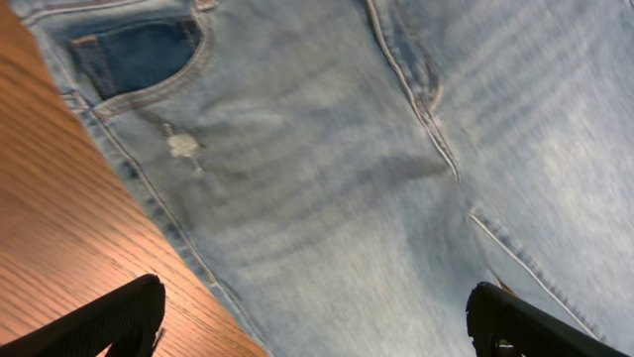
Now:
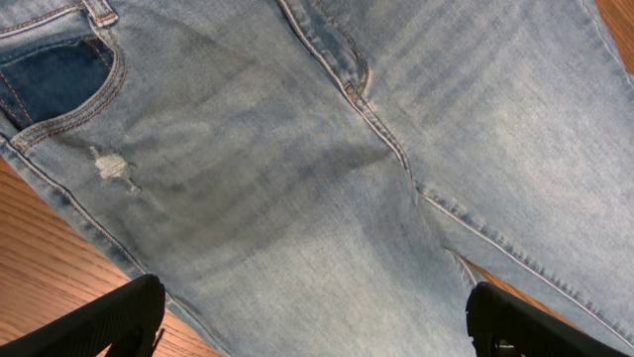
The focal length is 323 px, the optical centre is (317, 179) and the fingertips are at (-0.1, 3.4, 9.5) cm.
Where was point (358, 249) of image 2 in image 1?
[398, 256]
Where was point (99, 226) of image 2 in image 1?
[161, 202]
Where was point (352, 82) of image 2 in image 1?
[422, 96]
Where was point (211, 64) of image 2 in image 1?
[296, 60]
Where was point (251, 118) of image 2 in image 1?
[321, 117]
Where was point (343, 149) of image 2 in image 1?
[402, 158]
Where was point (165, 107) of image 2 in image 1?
[245, 95]
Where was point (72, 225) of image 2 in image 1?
[134, 197]
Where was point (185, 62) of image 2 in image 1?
[272, 55]
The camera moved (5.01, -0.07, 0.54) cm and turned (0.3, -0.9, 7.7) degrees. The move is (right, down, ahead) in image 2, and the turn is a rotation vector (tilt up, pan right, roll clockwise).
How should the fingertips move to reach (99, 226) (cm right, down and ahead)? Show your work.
Match in image 1: (161, 202)
Lens distortion: small
Corrected for the turn = (161, 202) rotated by (-0.3, 0.9, -7.7) degrees = (172, 224)
Shift in x = 172 - 99 = 73 px
Pixels from centre = 172 - 317 = -145 px
Depth = (focal length * move right - pixels from centre * move ahead) / shift = (323 * 5.01 - (-145) * 0.54) / 73 = (1618.23 - (-78.3)) / 73 = 1696.53 / 73 = 23.2 cm
Right of the camera ≈ -15.9 cm
Down from the camera ≈ 3.4 cm
From the fingertips = (right, down, depth) - fingertips = (-15.9, 3.4, 23.2) - (-0.1, 3.4, 9.5) = (-15.8, 0.0, 13.7) cm
Would closing now pinch that exact spot? no
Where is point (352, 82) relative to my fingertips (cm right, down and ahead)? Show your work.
Match in image 1: (422, 96)
Lens distortion: small
Corrected for the turn = (422, 96) rotated by (-0.3, 0.9, -7.7) degrees = (415, 84)
Shift in x = 415 - 352 = 63 px
Pixels from centre = 415 - 317 = 98 px
Depth = (focal length * move right - pixels from centre * move ahead) / shift = (323 * 5.01 - 98 * 0.54) / 63 = (1618.23 - 52.92) / 63 = 1565.31 / 63 = 24.8 cm
Right of the camera = (x - centre x) * depth / focal length = (352 - 317) * 24.8 / 323 = 2.7 cm
Down from the camera = (y - centre y) * depth / focal length = (82 - 179) * 24.8 / 323 = -7.4 cm
From the fingertips = (right, down, depth) - fingertips = (2.7, -7.4, 24.8) - (-0.1, 3.4, 9.5) = (2.8, -10.8, 15.3) cm
Would closing now pinch that exact spot? no
